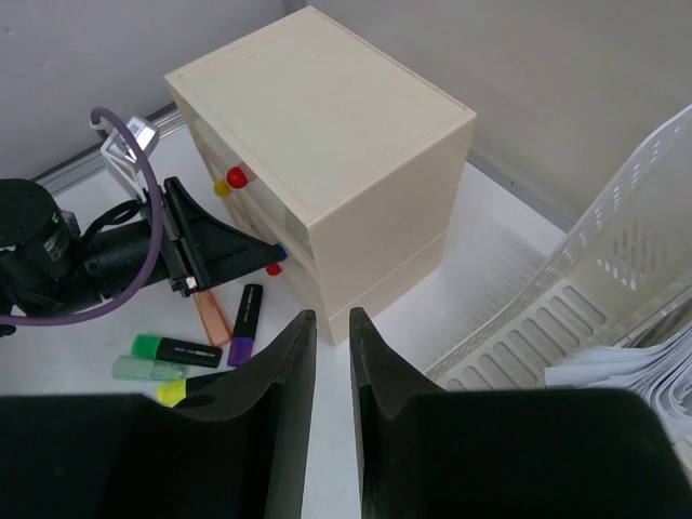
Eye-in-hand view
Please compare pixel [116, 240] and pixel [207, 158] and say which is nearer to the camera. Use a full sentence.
Measured from the camera, the closer of pixel [116, 240] and pixel [207, 158] is pixel [116, 240].

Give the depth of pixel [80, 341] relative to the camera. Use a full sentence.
Looking through the camera, pixel [80, 341] is about 51.5 centimetres away.

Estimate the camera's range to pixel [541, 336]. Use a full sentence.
The camera is separated from pixel [541, 336] by 48.3 centimetres.

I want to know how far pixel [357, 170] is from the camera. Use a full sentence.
Measured from the camera, pixel [357, 170] is 31.4 centimetres away.

